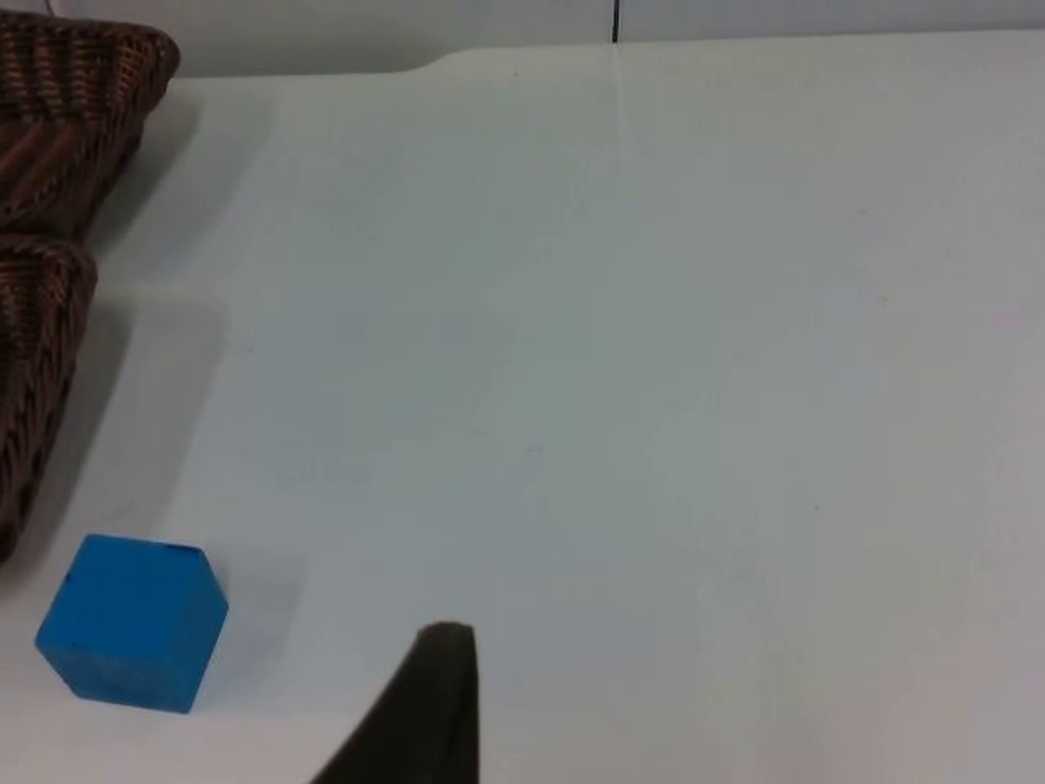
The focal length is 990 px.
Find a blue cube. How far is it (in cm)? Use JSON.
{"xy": [128, 632], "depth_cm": 37.9}
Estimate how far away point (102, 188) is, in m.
0.581
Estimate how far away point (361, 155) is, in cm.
64.4
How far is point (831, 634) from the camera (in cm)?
42.2
